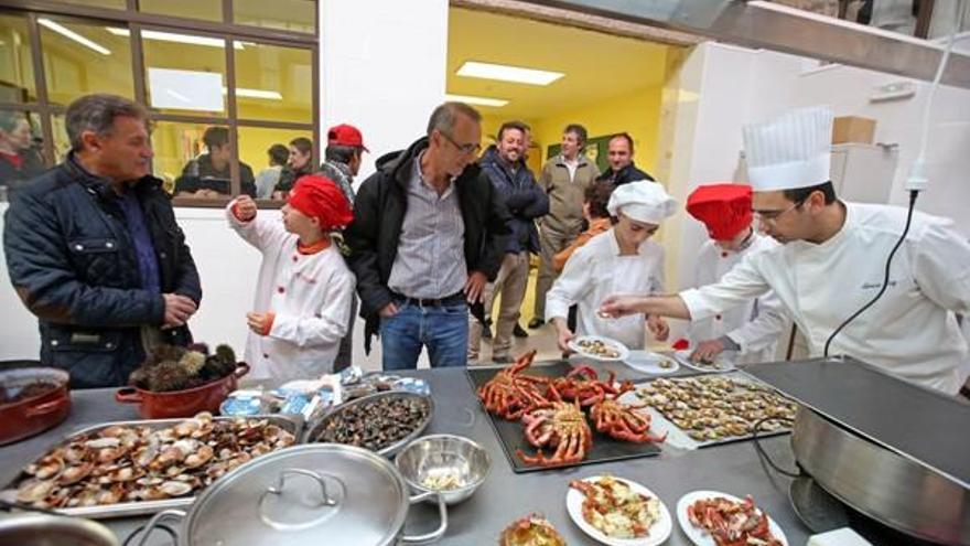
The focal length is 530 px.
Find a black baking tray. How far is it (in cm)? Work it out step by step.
Location: (518, 435)
Opposite edges: (472, 386), (655, 455)
Apparent size = √((655 - 472)² + (455 - 386)²) = 196 px
Real size ≈ 49.6 cm
Distance from the camera = focal length · real size / apparent size = 530 · 49.6 / 196 = 134.1 cm
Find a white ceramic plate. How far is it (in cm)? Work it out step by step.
Location: (604, 340)
Opposite edges: (568, 343), (628, 352)
Apparent size = √((628 - 568)² + (352 - 343)²) = 61 px
Real size ≈ 22.4 cm
Distance from the camera = focal length · real size / apparent size = 530 · 22.4 / 61 = 194.6 cm
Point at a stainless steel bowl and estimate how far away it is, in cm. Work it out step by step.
Location: (444, 464)
Opposite edges: (395, 459), (488, 469)
Apparent size = √((488 - 395)² + (469 - 459)²) = 94 px
Real size ≈ 21.9 cm
Distance from the camera = focal length · real size / apparent size = 530 · 21.9 / 94 = 123.5 cm
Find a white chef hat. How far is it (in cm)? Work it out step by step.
Location: (789, 150)
Opposite edges: (747, 175), (831, 125)
Apparent size = √((831 - 747)² + (175 - 125)²) = 98 px
Real size ≈ 29.6 cm
Distance from the camera = focal length · real size / apparent size = 530 · 29.6 / 98 = 160.1 cm
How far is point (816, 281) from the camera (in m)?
1.677
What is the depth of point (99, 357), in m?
1.644
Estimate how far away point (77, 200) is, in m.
1.614
